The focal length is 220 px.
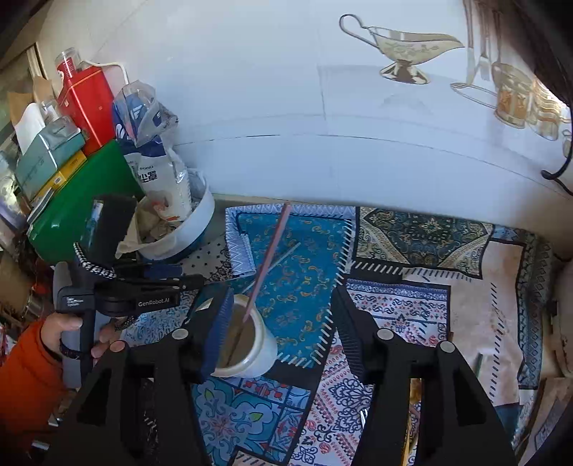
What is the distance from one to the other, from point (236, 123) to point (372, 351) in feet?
1.065

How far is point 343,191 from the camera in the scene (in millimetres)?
324

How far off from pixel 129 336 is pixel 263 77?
18.88 inches

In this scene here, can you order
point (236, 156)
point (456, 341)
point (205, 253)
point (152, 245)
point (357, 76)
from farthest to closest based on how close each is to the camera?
point (205, 253), point (236, 156), point (152, 245), point (456, 341), point (357, 76)

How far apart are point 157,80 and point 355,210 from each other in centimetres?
39.2

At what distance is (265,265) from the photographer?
0.188 meters

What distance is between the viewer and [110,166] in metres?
0.338

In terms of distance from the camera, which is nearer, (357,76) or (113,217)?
(113,217)

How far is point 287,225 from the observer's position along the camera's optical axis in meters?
0.402

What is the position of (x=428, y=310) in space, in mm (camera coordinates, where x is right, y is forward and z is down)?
(211, 250, 104)

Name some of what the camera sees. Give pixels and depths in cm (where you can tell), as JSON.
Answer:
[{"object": "red tin", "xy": [88, 104]}, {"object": "white cup", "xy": [252, 347], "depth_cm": 19.3}, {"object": "green box", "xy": [82, 201]}, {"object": "pink chopstick", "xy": [270, 251], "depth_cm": 18.2}, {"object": "tiled wall", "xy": [322, 125], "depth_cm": 25.4}]

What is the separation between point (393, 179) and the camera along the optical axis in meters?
0.271

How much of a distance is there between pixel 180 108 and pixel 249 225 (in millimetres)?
253

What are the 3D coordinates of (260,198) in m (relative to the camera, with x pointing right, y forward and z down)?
(-0.037, 0.406, -0.072)

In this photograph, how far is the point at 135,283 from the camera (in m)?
0.164

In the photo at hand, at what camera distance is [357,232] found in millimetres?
356

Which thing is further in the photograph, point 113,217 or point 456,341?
point 456,341

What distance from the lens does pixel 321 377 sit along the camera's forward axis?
0.772 ft
